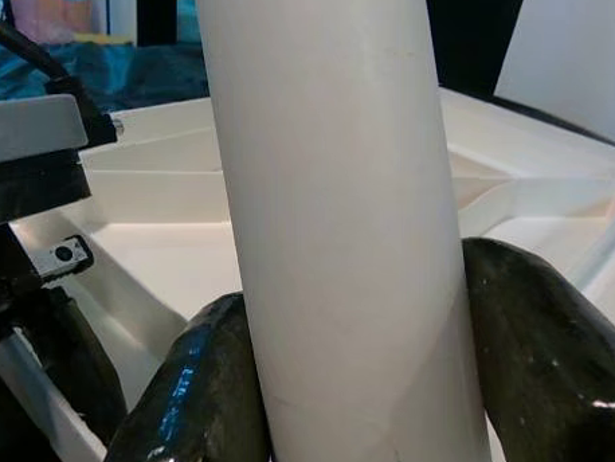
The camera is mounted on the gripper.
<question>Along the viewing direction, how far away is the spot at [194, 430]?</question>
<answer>6.1 centimeters</answer>
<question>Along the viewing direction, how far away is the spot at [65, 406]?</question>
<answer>17.5 centimeters</answer>
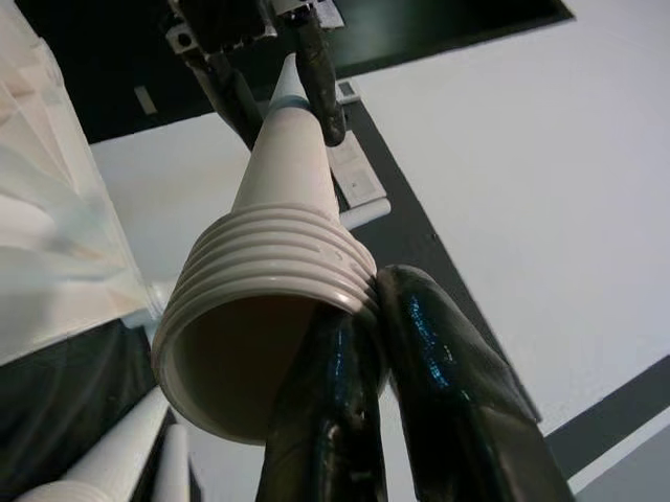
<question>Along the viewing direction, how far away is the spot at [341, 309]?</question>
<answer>7.4 centimeters</answer>
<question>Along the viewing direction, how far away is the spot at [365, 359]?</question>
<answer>6.9 centimeters</answer>
